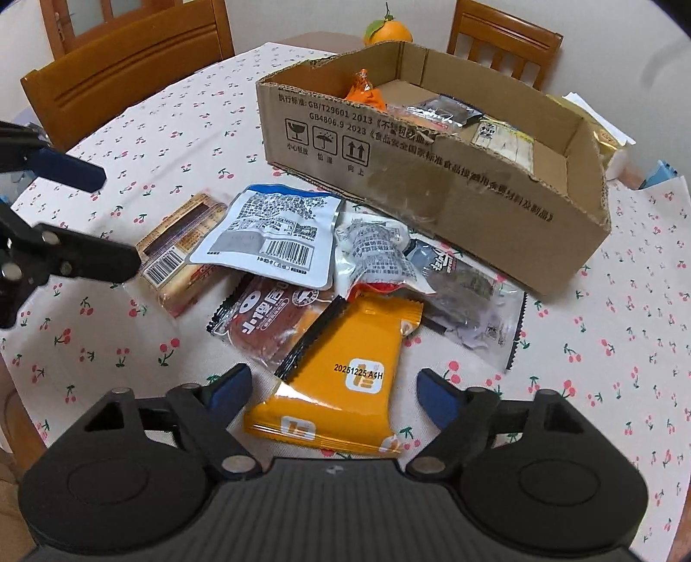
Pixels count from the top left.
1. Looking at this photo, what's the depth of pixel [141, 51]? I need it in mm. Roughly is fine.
343
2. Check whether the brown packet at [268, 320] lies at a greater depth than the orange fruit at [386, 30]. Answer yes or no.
no
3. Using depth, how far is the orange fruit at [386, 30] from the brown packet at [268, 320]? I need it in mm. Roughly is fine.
493
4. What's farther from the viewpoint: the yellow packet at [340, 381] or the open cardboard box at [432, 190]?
open cardboard box
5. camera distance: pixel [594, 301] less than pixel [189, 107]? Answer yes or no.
yes
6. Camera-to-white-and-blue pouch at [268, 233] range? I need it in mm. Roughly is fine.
171
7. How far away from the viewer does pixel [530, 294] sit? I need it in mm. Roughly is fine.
196
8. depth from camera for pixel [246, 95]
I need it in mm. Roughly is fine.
328
